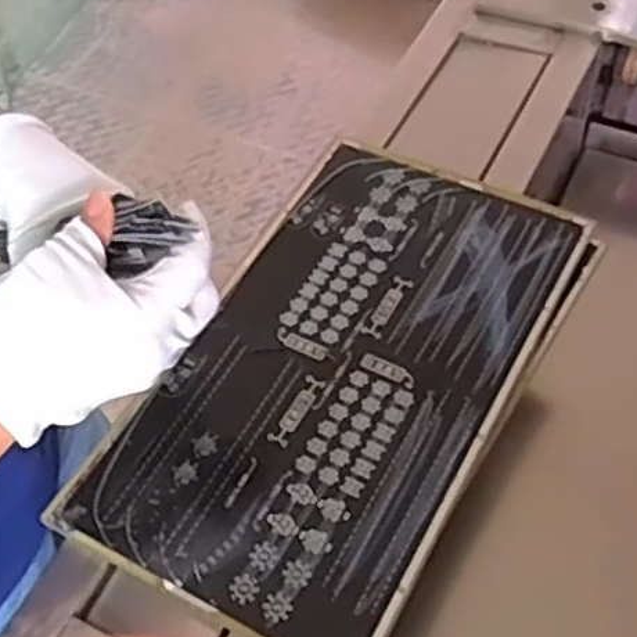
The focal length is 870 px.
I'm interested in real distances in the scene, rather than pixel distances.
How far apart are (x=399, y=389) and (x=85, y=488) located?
0.190 m

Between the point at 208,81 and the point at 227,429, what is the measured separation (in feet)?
6.217

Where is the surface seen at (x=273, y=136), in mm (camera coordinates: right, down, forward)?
(-108, -441, 2123)

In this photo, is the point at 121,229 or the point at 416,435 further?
the point at 416,435

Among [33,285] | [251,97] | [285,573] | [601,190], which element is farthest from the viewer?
[251,97]

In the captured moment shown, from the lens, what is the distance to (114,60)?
2365mm

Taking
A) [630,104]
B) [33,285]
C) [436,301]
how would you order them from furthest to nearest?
[630,104]
[436,301]
[33,285]

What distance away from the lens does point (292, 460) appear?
1.629 feet

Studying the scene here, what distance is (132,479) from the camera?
0.502 meters

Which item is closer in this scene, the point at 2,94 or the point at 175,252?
the point at 175,252

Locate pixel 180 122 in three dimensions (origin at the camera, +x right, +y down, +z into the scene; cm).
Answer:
(-34.8, -49.5, 222.7)

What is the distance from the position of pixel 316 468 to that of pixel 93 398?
139 millimetres

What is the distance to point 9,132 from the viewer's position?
0.482 metres

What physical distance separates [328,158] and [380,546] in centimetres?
30.0

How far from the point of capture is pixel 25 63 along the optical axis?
7.922ft

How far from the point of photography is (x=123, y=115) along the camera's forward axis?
225.3cm

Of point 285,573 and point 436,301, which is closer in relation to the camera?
point 285,573

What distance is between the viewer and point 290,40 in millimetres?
2298

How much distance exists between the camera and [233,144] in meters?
2.145

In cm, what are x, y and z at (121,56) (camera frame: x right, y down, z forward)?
(-53.1, -70.6, 238.4)

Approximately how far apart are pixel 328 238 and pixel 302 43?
181.1 cm

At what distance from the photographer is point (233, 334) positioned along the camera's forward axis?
0.554 m

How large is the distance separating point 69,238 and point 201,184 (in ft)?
5.678
